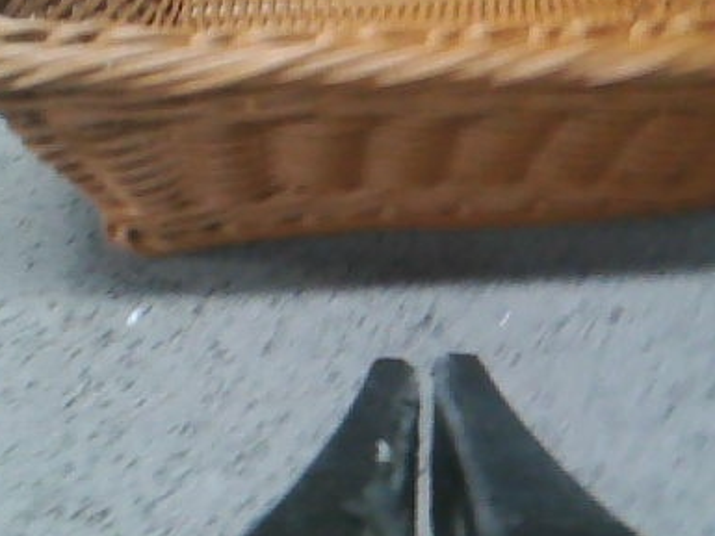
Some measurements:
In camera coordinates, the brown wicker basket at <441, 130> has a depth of 200 mm.
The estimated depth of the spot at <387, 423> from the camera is 94 mm.
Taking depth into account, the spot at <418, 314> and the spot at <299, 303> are 29 mm apart.
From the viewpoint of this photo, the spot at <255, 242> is 242 mm away.
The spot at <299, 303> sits 222 mm from the camera.
